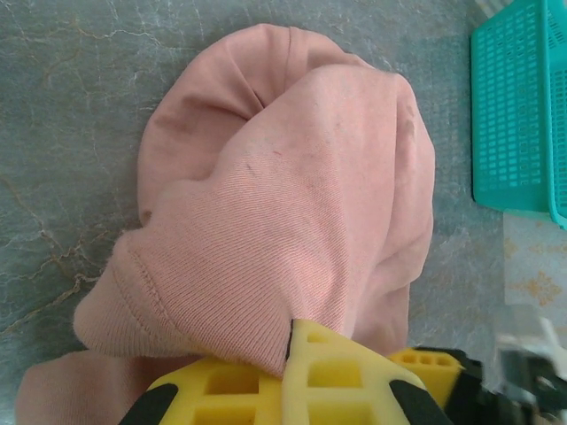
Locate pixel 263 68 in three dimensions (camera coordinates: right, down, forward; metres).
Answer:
(-0.011, -0.098, 0.235)

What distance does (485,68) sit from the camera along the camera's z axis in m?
0.520

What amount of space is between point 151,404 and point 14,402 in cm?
15.5

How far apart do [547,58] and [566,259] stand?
36.2 centimetres

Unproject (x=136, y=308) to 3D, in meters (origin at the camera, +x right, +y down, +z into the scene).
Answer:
(-0.033, 0.022, 0.080)

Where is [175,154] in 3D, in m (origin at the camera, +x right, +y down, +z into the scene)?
(-0.061, -0.035, 0.206)

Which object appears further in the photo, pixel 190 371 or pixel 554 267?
pixel 554 267

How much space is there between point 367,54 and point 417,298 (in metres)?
0.278

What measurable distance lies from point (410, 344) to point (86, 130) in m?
0.374

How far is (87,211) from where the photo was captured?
0.608ft

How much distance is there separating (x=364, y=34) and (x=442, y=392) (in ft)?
1.107

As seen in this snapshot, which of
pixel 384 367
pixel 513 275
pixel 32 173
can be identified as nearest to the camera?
pixel 384 367

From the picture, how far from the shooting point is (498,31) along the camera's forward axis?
508 mm

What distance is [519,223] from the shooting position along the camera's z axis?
2.172 ft

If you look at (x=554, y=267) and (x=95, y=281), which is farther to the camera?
(x=554, y=267)

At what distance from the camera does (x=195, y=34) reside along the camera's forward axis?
0.233m

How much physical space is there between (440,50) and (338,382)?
0.534 m

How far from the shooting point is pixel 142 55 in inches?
8.22

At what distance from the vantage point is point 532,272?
63.8cm

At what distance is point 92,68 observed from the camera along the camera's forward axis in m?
0.191

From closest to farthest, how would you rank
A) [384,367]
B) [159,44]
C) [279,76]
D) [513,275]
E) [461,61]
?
[384,367], [159,44], [279,76], [461,61], [513,275]

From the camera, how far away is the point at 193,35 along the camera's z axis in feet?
0.762

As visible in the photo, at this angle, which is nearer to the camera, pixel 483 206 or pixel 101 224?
pixel 101 224
